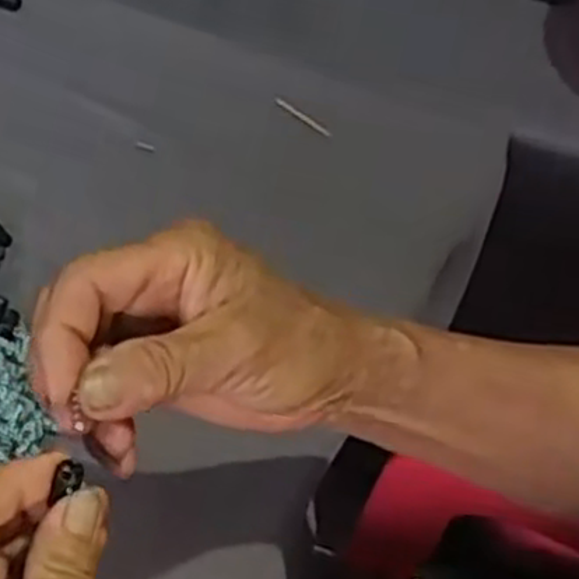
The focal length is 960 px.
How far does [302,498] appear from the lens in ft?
1.614

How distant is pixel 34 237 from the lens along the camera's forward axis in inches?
21.15

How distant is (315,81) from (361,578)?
311mm

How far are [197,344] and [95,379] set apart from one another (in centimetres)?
3.4

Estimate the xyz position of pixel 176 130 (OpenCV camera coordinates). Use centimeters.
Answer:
(-7.4, -10.3, 61.9)

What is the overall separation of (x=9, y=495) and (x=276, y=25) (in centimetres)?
49.8

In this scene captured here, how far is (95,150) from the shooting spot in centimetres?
57.8

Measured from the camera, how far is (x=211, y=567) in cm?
41.0

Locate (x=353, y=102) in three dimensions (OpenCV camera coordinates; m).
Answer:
(0.039, -0.121, 0.631)

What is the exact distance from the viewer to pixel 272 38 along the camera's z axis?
0.682 m

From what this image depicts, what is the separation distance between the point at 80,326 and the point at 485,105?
1.370 ft

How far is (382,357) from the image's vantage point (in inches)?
13.74

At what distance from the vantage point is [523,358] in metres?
0.396

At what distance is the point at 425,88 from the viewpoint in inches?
25.53

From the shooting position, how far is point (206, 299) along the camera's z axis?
31.6 cm

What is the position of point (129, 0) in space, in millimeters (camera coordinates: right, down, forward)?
(-117, -211, 690)

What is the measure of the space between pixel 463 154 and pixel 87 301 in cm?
38.3
